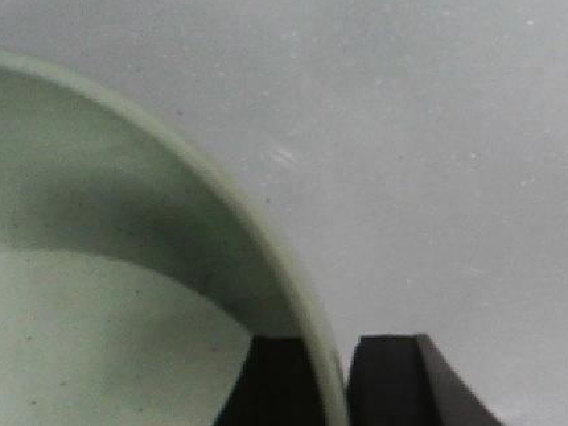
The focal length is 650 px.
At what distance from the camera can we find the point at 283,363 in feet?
0.327

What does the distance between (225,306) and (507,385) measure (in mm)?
73

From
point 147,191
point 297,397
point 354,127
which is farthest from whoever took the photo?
point 354,127

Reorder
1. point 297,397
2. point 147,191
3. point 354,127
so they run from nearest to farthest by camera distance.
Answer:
1. point 297,397
2. point 147,191
3. point 354,127

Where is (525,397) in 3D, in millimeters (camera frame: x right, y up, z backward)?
(59, -46, -158)

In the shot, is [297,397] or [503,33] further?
[503,33]

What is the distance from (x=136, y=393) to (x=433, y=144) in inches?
3.57

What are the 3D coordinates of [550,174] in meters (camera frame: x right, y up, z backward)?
(0.065, 0.009, -0.155)

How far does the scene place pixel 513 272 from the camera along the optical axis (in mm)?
157

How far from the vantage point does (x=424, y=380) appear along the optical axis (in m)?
0.095

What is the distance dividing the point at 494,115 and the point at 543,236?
0.032 m

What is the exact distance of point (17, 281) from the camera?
14.8 cm

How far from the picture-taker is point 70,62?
178mm

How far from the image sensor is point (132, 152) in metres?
0.138

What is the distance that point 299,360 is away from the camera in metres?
0.100

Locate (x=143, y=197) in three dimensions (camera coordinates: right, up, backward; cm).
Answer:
(-3.0, 0.3, -14.1)

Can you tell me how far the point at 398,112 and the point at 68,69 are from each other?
0.088 meters

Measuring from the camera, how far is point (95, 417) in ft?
0.481

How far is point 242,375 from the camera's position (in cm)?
9.7

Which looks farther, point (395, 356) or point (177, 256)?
point (177, 256)

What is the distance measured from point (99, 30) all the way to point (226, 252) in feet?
0.244

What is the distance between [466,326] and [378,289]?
2.4 cm

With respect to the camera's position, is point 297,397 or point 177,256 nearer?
point 297,397
